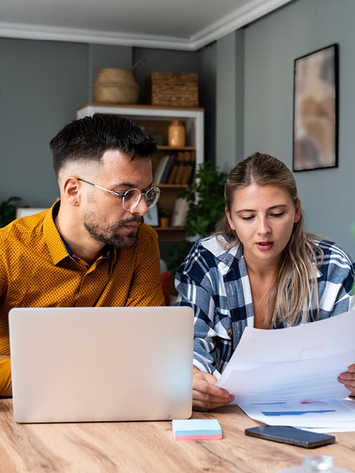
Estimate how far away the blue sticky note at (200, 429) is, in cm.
137.1
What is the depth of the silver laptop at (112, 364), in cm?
143.0
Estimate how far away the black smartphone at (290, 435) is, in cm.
135.2
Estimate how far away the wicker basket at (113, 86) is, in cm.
620.7
